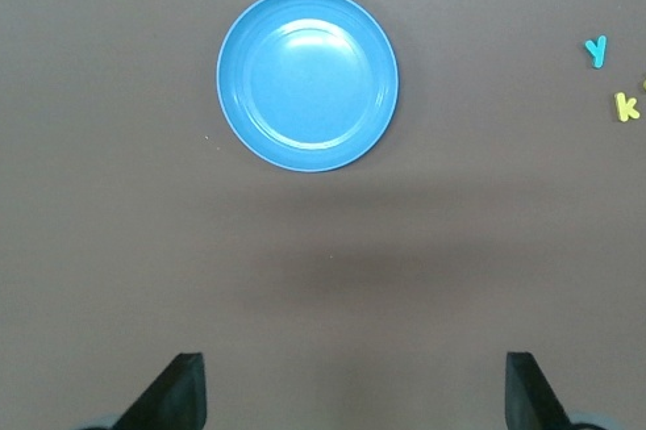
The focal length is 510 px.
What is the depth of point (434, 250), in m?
0.61
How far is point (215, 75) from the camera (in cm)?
57.6
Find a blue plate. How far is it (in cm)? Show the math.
Pixel: (308, 66)
Edge pixels: (217, 80), (397, 80)
Span in the image = 397 − 217 = 180 px
Actual span ≈ 19.8 cm
Distance from the camera = focal length × actual span ÷ span in the image = 510 × 19.8 ÷ 180 = 56.1 cm
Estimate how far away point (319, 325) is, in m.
0.64
